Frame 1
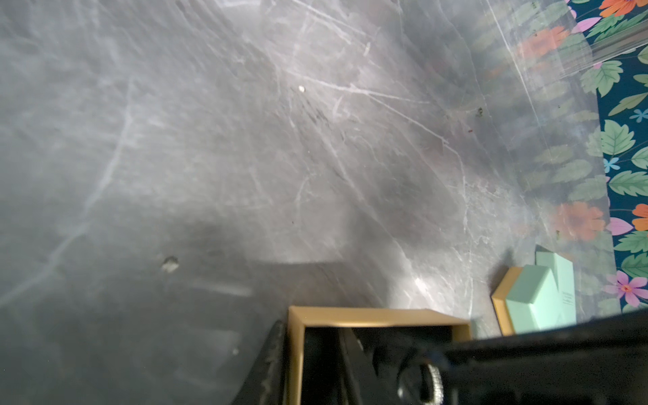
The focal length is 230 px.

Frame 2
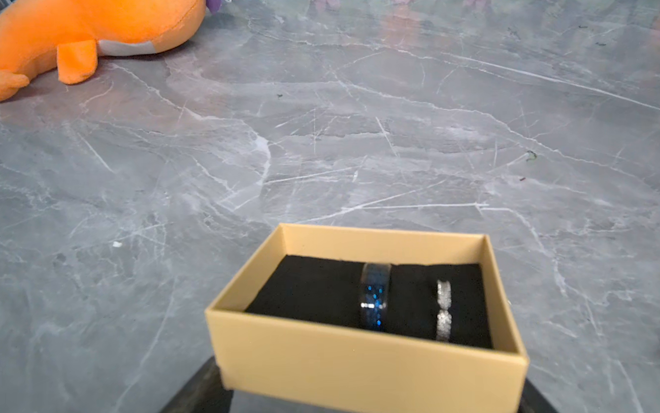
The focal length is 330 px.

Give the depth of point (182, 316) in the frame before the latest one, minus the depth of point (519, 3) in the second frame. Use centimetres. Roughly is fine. -35 centimetres
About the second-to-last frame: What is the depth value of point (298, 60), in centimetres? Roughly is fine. 10 centimetres
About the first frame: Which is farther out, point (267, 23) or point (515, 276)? Point (515, 276)
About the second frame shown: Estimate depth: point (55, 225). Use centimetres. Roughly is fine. 23 centimetres
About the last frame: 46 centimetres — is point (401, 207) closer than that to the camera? Yes
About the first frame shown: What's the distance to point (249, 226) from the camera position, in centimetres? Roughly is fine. 9 centimetres
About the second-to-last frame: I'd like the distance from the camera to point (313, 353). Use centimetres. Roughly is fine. 8 centimetres
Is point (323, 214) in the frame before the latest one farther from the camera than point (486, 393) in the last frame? Yes
